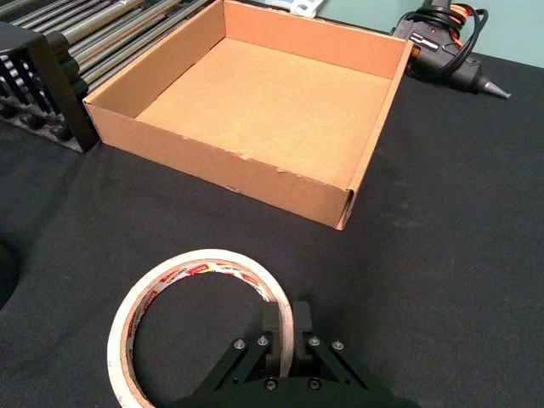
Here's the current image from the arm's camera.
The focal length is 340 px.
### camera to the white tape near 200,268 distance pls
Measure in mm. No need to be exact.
196

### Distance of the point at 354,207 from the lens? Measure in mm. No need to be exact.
231

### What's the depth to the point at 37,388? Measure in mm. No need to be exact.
160

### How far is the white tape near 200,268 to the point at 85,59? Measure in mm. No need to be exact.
169

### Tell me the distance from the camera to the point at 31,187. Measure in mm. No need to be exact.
236

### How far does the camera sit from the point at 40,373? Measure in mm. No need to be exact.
164

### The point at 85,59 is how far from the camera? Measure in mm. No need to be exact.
232

